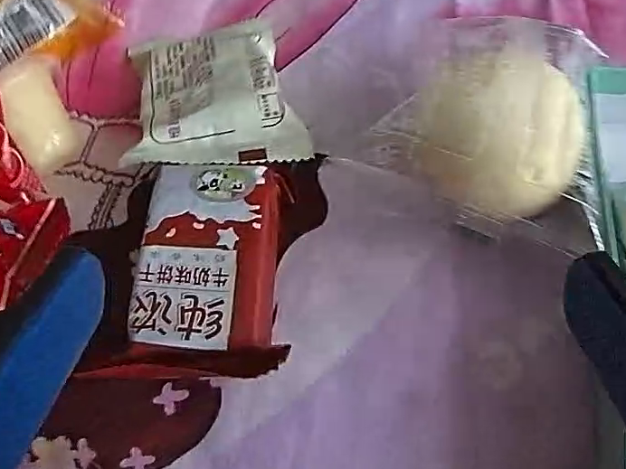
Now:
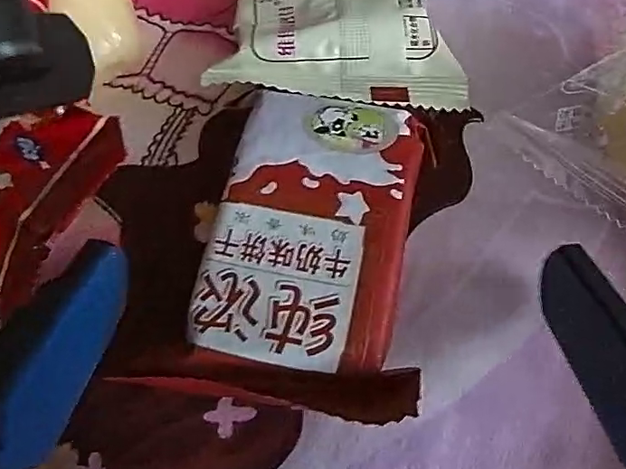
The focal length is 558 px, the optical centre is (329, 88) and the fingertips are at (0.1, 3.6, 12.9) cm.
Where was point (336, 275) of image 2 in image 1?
[220, 285]
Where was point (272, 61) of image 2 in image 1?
[166, 143]
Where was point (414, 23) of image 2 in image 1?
[266, 99]
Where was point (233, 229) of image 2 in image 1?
[150, 263]
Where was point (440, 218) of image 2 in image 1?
[305, 238]
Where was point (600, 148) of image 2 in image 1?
[411, 174]
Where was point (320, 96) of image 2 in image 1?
[202, 163]
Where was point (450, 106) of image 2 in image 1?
[298, 157]
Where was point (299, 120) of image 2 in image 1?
[188, 183]
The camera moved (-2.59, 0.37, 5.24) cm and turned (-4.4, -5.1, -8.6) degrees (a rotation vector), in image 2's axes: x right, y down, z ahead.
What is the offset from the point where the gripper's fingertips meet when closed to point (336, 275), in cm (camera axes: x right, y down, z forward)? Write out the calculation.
Match in image 1: (220, 285)
Lens distortion: too large to triangulate
Depth: about 10.4 cm
Right of the camera = (x - centre x) * depth / focal length = (336 - 329) * 10.4 / 558 = 0.1 cm
Down from the camera = (y - centre y) * depth / focal length = (275 - 88) * 10.4 / 558 = 3.5 cm
From the fingertips = (right, down, depth) - fingertips = (0.1, 3.5, 10.4) - (0.1, 3.6, 12.9) = (0.0, -0.1, -2.5) cm
Between the fingers? yes
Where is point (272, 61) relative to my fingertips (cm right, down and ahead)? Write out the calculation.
Match in image 1: (166, 143)
Lens distortion: too large to triangulate
Depth: about 13.6 cm
Right of the camera = (x - centre x) * depth / focal length = (272 - 329) * 13.6 / 558 = -1.4 cm
Down from the camera = (y - centre y) * depth / focal length = (61 - 88) * 13.6 / 558 = -0.7 cm
From the fingertips = (right, down, depth) - fingertips = (-1.4, -0.7, 13.6) - (0.1, 3.6, 12.9) = (-1.5, -4.3, 0.7) cm
Between the fingers? no
